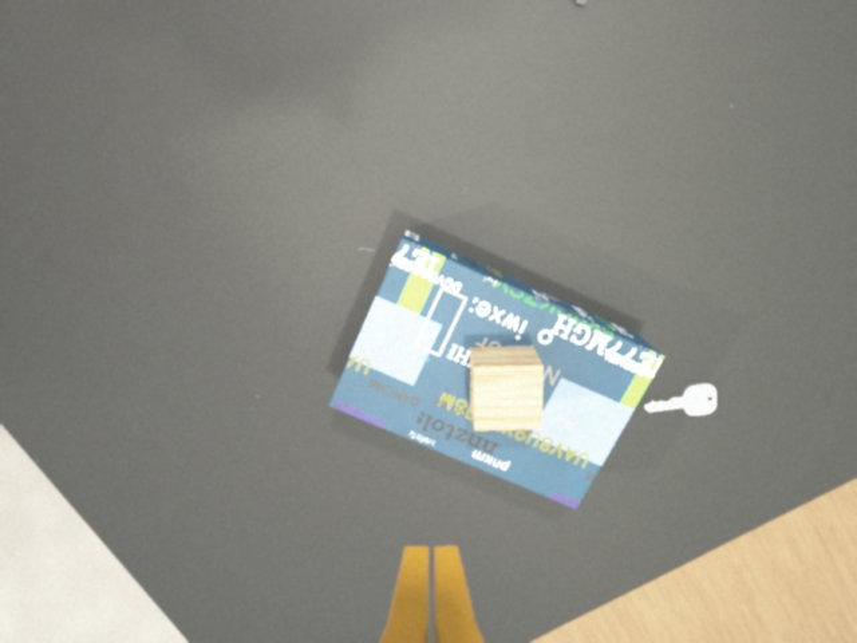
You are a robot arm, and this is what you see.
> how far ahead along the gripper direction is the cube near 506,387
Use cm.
21.9
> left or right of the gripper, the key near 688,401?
right
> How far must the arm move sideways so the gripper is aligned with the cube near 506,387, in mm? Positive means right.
43
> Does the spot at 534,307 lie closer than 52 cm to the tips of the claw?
yep
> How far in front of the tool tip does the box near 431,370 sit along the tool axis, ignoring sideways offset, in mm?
258
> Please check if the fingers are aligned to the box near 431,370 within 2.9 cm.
nope
